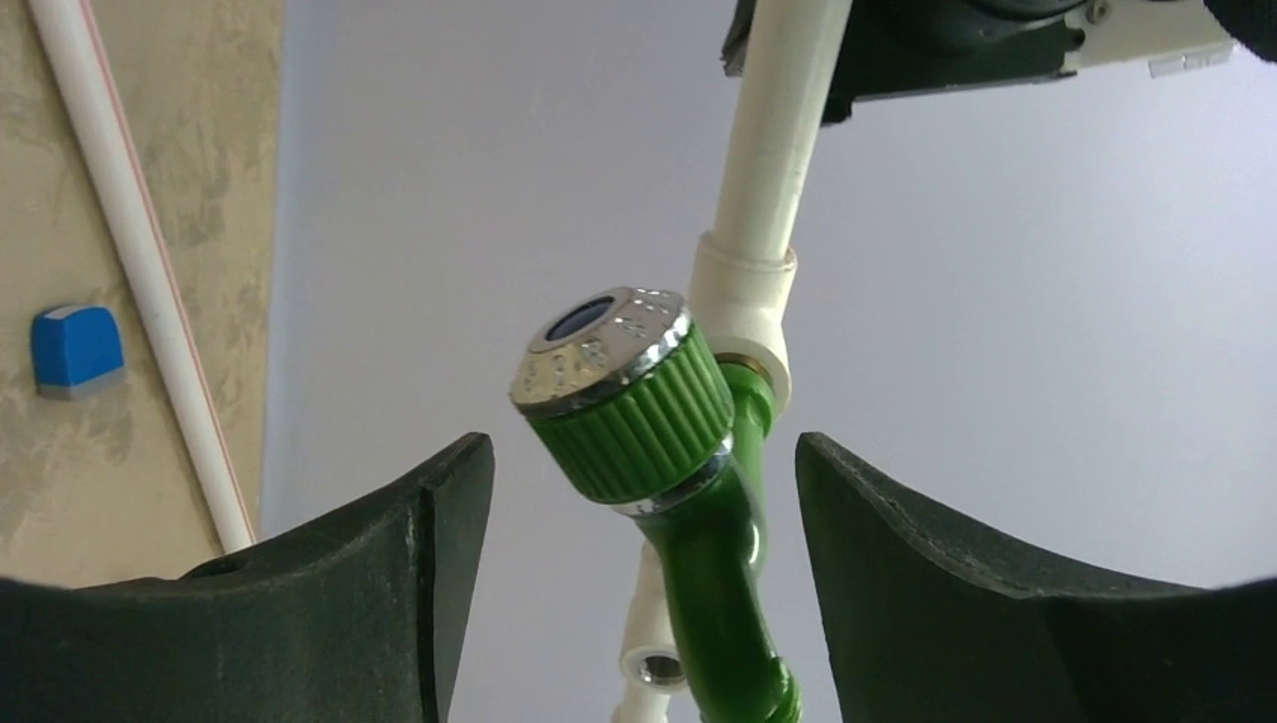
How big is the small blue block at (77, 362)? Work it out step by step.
Physical size: about 5.5 cm
Edges: (77, 306), (77, 398)
Apparent size = 398 - 306 = 92 px
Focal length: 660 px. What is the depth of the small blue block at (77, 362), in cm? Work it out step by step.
Distance = focal length * physical size / apparent size = 660 * 5.5 / 92 = 39.5 cm
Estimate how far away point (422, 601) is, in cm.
10.2
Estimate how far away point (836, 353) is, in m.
0.642
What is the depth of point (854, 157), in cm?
61.2
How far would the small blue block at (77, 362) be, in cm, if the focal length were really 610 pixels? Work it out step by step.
Distance = focal length * physical size / apparent size = 610 * 5.5 / 92 = 36.5 cm
